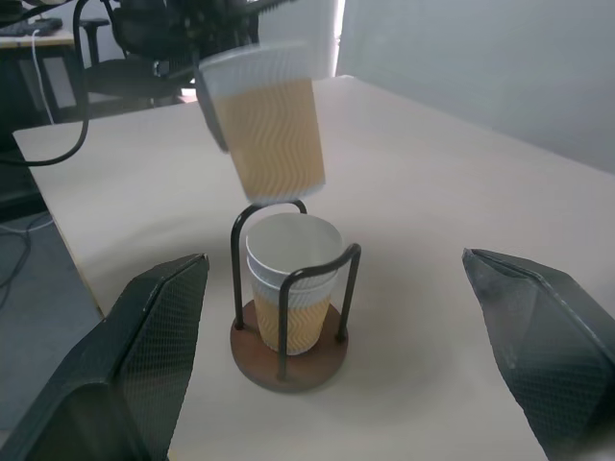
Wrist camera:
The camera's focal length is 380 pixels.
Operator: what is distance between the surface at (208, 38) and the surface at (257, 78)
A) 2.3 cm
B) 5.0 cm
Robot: B
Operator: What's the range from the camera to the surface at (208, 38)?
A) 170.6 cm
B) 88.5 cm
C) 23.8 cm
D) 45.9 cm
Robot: C
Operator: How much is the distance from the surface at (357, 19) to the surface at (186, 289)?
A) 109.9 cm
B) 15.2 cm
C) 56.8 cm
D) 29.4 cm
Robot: A
